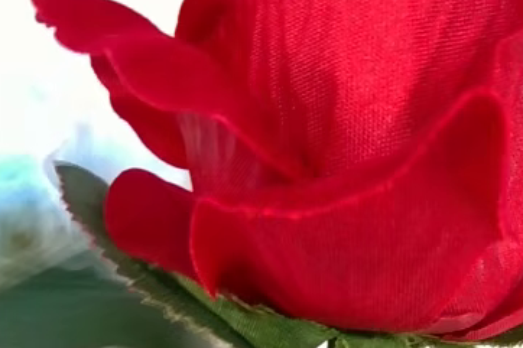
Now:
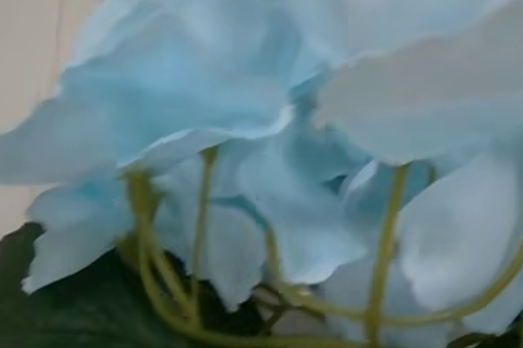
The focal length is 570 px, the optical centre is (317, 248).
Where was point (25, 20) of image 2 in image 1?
out of view
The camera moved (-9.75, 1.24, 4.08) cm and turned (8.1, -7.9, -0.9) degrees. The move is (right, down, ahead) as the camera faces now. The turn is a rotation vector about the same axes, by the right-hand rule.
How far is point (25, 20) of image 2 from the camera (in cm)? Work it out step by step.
In image 1: out of view, so can't triangulate
Depth ≈ 16.5 cm
